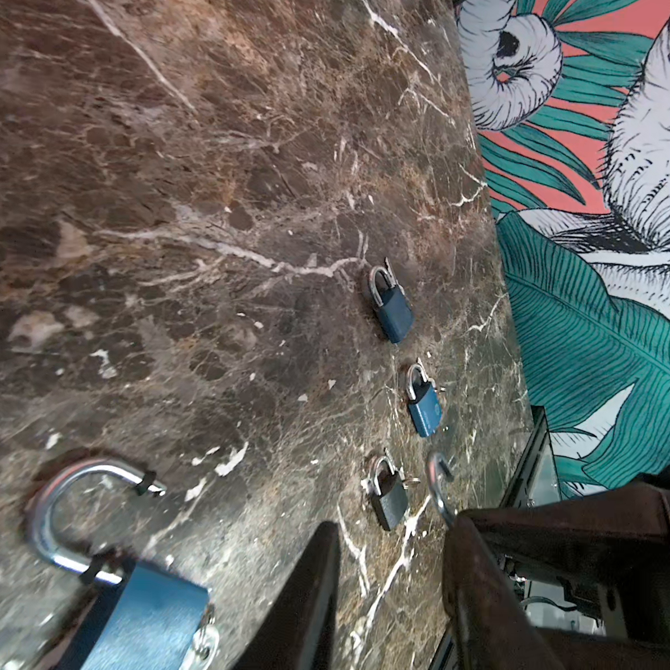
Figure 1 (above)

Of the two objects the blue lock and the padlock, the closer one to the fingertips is the blue lock.
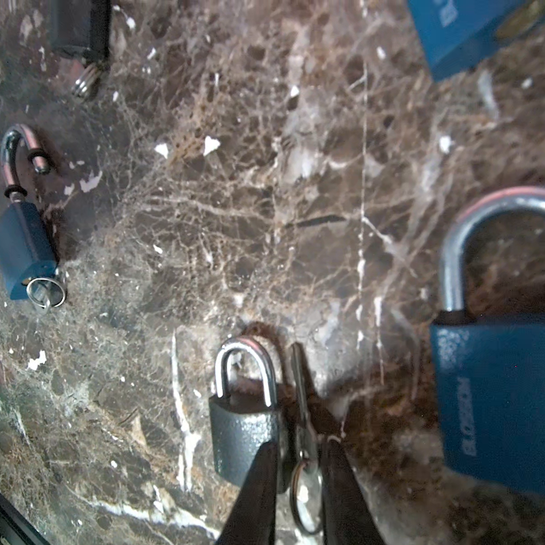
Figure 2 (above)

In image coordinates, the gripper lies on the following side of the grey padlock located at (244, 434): right.
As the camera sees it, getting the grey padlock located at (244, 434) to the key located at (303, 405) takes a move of 2.1 centimeters to the right, 1.0 centimeters up and 0.0 centimeters back.
